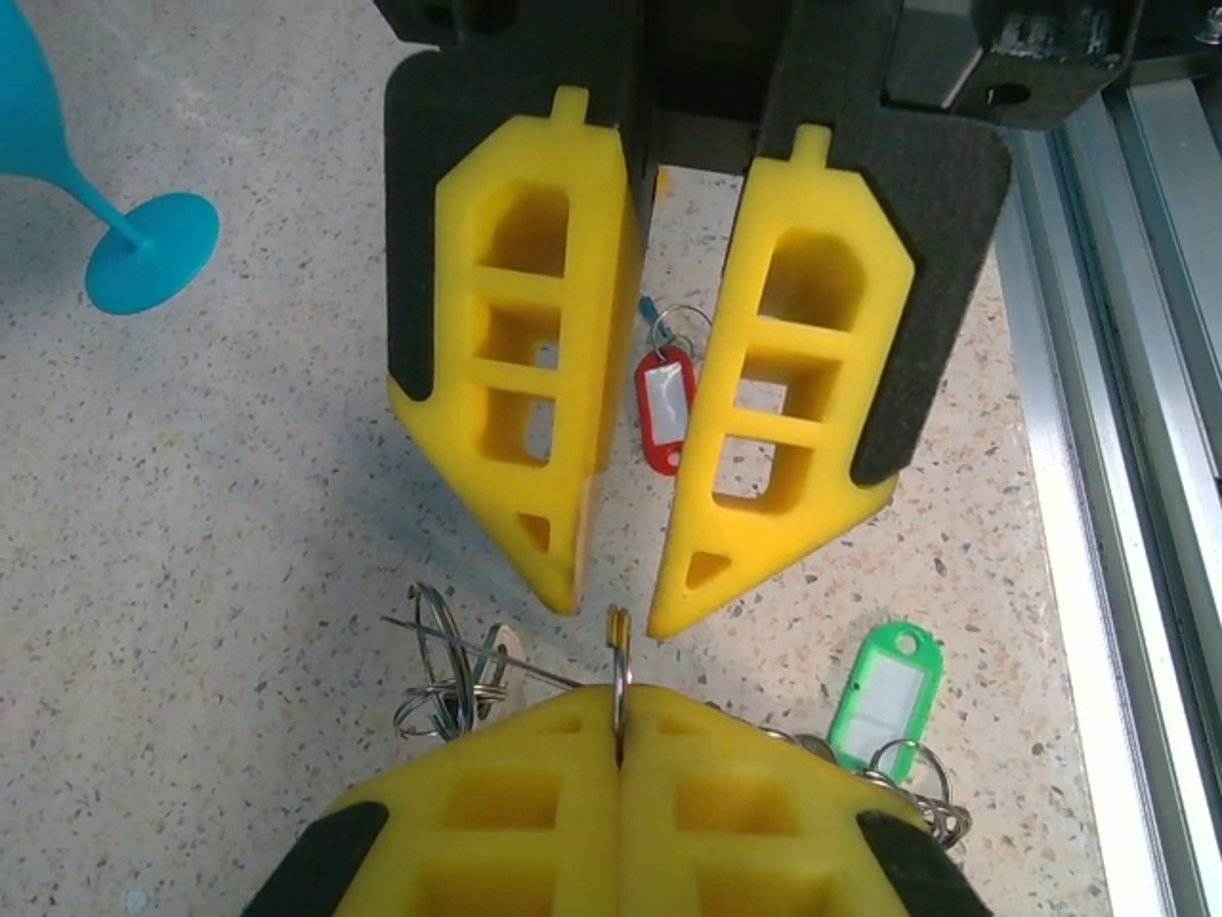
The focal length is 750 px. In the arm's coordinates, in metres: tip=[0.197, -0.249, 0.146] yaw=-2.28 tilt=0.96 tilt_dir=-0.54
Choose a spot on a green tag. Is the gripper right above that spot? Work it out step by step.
Green tag: at (898, 669)
Spot straight below the gripper: (732, 789)
Offset right in the picture: about 0.049 m
Offset up in the picture: about 0.032 m
Picture right, in the arm's axes = (cos(yaw), sin(yaw)) = (cos(-2.28), sin(-2.28)) = (-0.651, -0.759)
Picture up, in the arm's axes = (-sin(yaw), cos(yaw)) = (0.759, -0.651)
Move = offset right * picture right + offset up * picture up = 0.049 * (-0.651, -0.759) + 0.032 * (0.759, -0.651) = (-0.008, -0.058) m
Target = tip + move = (0.197, -0.249) + (-0.008, -0.058) = (0.189, -0.307) m
Distance to move = sqrt((-0.008)^2 + (-0.058)^2) = 0.059 m
Lined up (within 0.02 m)? 0.059 >= 0.02, so no
